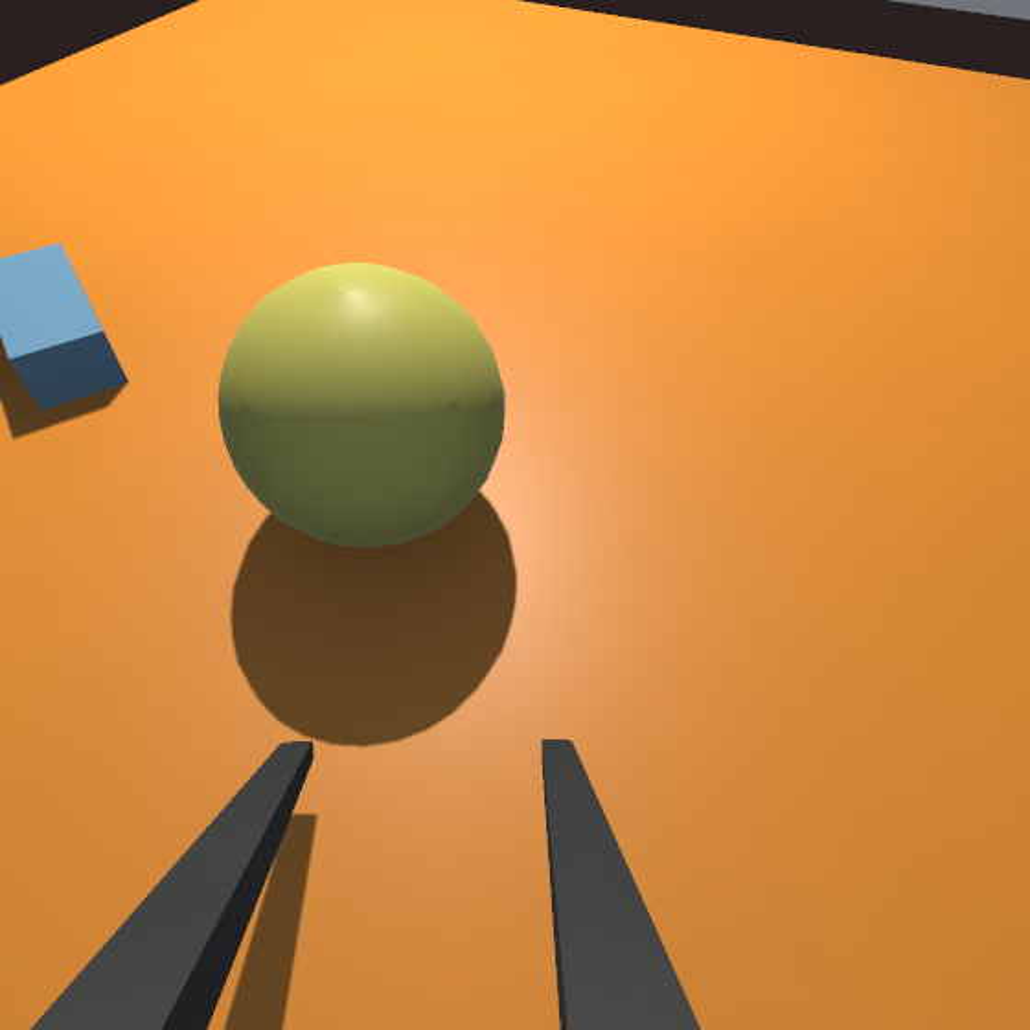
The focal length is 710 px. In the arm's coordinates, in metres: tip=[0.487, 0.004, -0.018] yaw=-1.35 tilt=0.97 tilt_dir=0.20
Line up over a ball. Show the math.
Ball: at (361, 405)
Going straight down, the gripper lands at: (431, 769)
Gap right in the image ≈ -0.013 m
Gap up in the image ≈ 0.051 m
Image right, in the arm's axes = (cos(yaw), sin(yaw)) = (cos(-1.35), sin(-1.35)) = (0.219, -0.976)
Image up, in the arm's axes = (-sin(yaw), cos(yaw)) = (0.976, 0.219)
Move = gap right · image right + gap up · image up = -0.013 · (0.219, -0.976) + 0.051 · (0.976, 0.219) = (0.047, 0.024) m
Target = tip + move = (0.487, 0.004) + (0.047, 0.024) = (0.534, 0.028) m
Length of the move = √(0.047² + 0.024²) = 0.053 m
Lined up before the move (within 0.02 m)? 0.053 ≥ 0.02, so no
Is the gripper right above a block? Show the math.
Block: at (54, 330)
Going straight down, the gripper lands at: (431, 769)
Gap right in the image ≈ -0.118 m
Gap up in the image ≈ 0.124 m
Image right, in the arm's axes = (cos(yaw), sin(yaw)) = (cos(-1.35), sin(-1.35)) = (0.219, -0.976)
Image up, in the arm's axes = (-sin(yaw), cos(yaw)) = (0.976, 0.219)
Move = gap right · image right + gap up · image up = -0.118 · (0.219, -0.976) + 0.124 · (0.976, 0.219) = (0.095, 0.142) m
Target = tip + move = (0.487, 0.004) + (0.095, 0.142) = (0.582, 0.146) m
Length of the move = √(0.095² + 0.142²) = 0.171 m
Lined up (within 0.02 m)? 0.171 ≥ 0.02, so no
